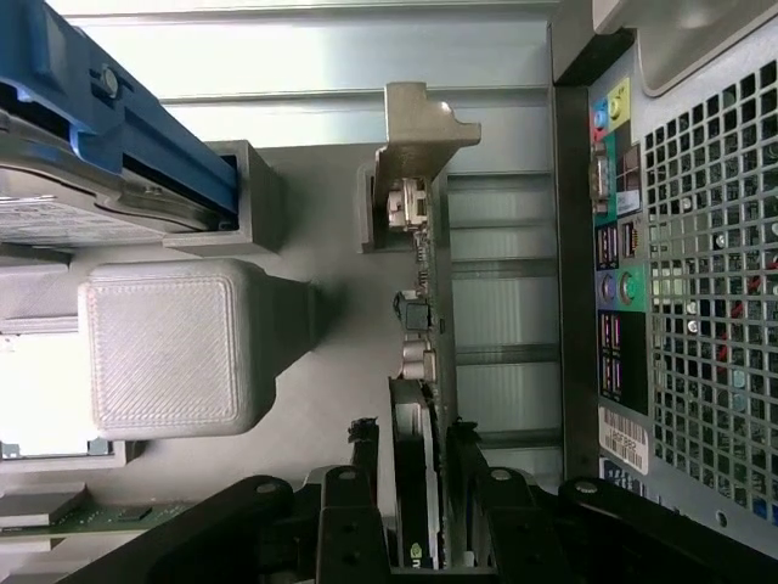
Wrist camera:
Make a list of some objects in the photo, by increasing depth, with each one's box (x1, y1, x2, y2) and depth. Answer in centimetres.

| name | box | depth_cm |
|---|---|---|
| gray plastic box | [79, 259, 314, 439] | 7.6 |
| green circuit board | [0, 502, 192, 543] | 20.4 |

